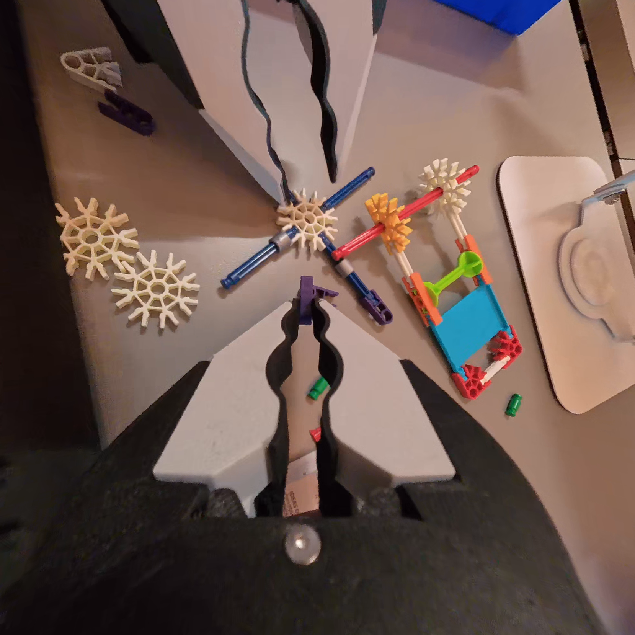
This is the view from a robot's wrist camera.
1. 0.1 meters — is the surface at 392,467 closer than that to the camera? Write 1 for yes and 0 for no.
1
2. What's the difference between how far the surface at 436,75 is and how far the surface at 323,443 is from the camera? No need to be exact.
0.10 meters
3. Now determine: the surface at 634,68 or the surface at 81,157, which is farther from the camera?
The surface at 634,68
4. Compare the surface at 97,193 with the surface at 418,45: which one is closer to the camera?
The surface at 97,193
